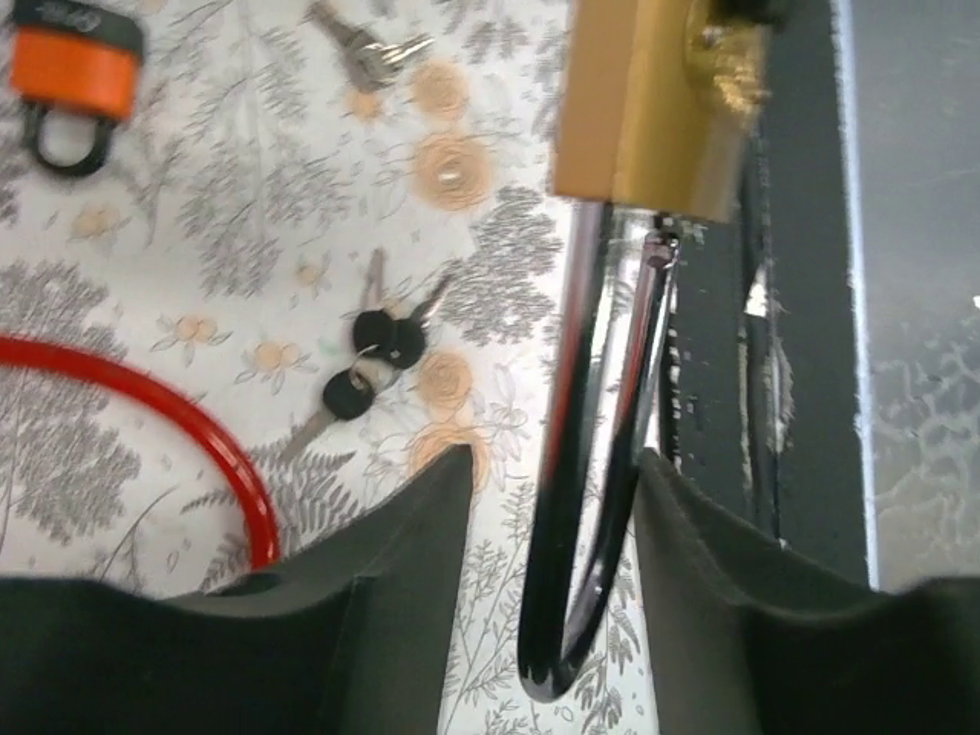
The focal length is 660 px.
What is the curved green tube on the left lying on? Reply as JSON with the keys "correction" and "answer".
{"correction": "The curved tube on the left is red, not green.", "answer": "A white surface with a plant and flower pattern"}
How far forward of the tool tip is the orange padlock near [71, 77], along the tool axis?
188 millimetres
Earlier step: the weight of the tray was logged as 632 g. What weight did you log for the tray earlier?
632 g
Lateral shift needed to align the end effector with the orange padlock near [71, 77]?
203 millimetres left
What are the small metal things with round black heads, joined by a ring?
A set of keys
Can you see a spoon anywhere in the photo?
No, there is no spoon in view.
